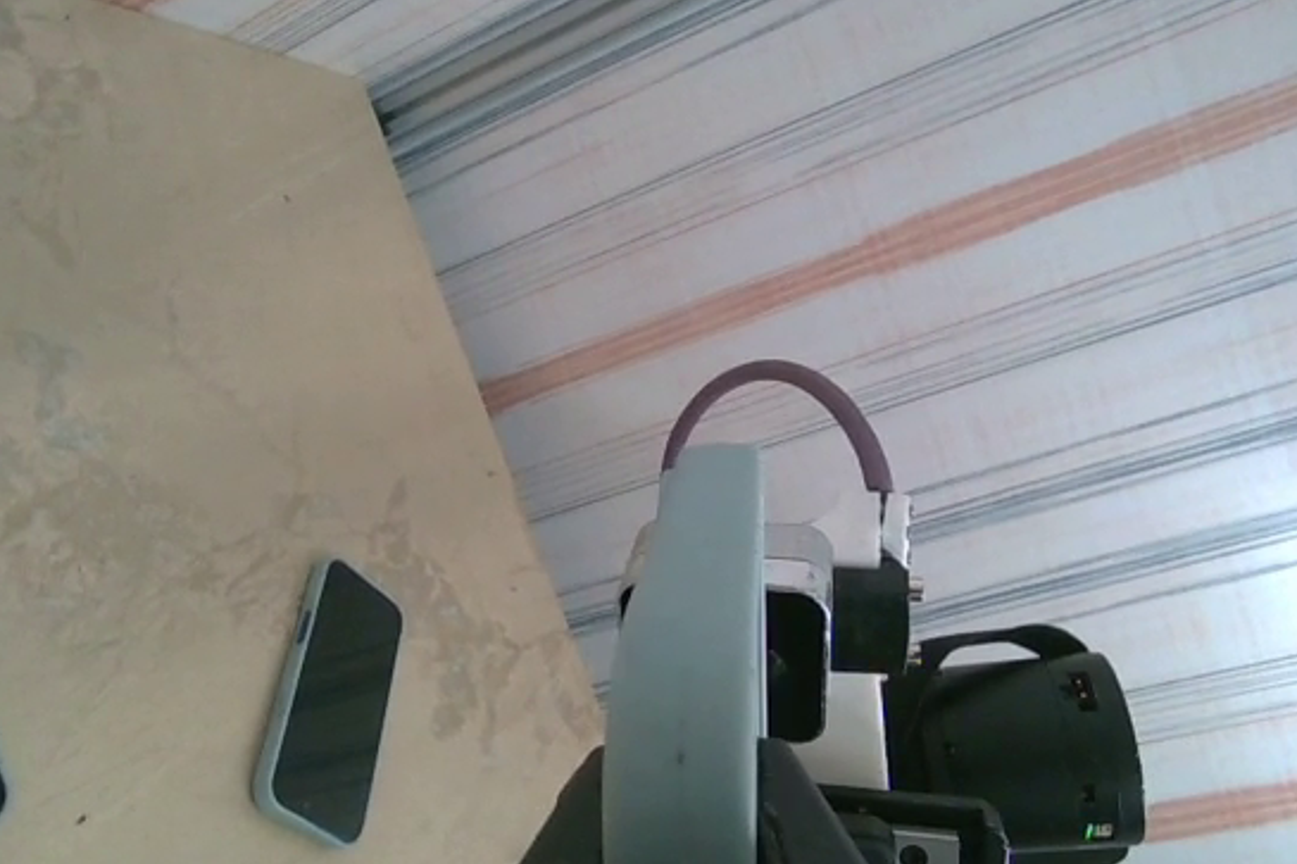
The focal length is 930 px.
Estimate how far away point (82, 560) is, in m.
0.40
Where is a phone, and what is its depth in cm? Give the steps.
Pixel: (315, 767)
Edge pixels: (301, 832), (364, 580)
Size in the image = √((364 − 301)² + (832 − 580)²) = 260 px
True size ≈ 14.6 cm
Depth = focal length × true size / size in the image = 930 × 14.6 / 260 = 52.2 cm
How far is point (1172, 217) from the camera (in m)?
0.68
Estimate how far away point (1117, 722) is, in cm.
26.7
